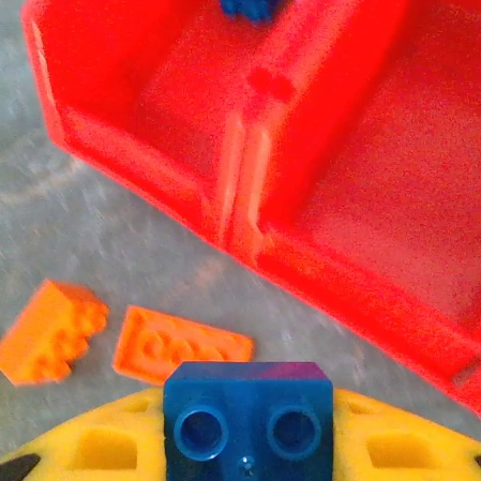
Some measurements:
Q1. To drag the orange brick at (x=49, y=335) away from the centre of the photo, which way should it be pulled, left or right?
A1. left

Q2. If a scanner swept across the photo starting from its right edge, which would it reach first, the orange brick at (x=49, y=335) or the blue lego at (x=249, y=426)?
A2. the blue lego

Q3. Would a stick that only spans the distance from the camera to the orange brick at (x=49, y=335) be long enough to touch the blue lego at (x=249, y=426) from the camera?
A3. yes

